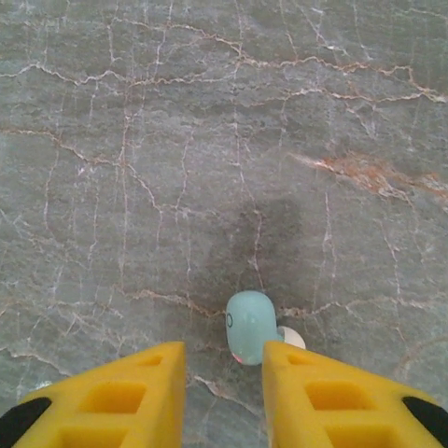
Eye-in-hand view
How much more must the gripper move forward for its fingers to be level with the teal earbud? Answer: about 12mm
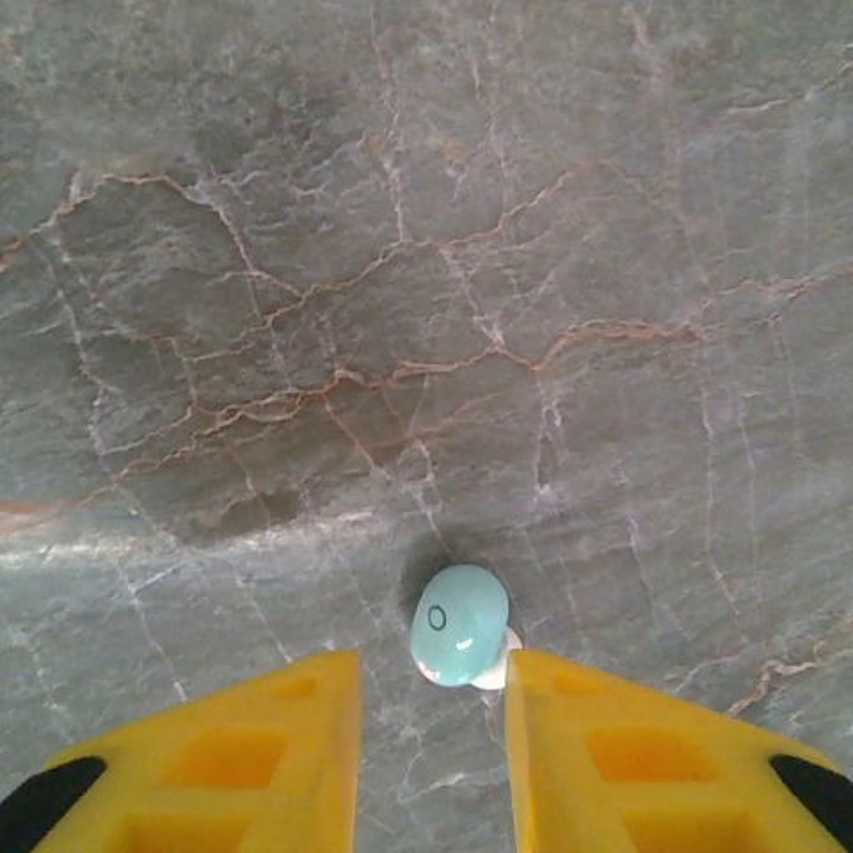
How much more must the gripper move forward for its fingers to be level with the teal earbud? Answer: about 21mm
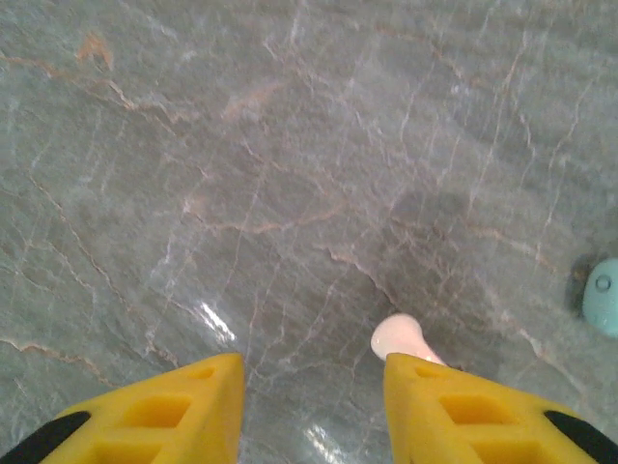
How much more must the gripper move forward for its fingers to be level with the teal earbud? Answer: about 16mm
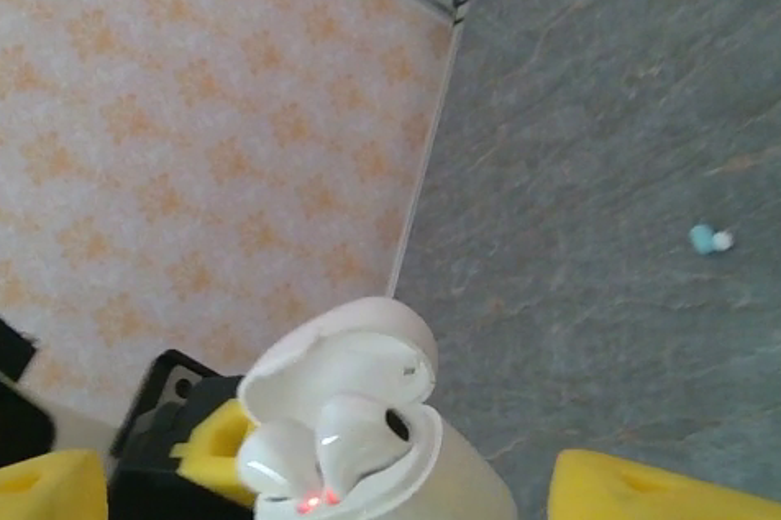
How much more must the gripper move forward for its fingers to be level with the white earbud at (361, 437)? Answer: about 8mm
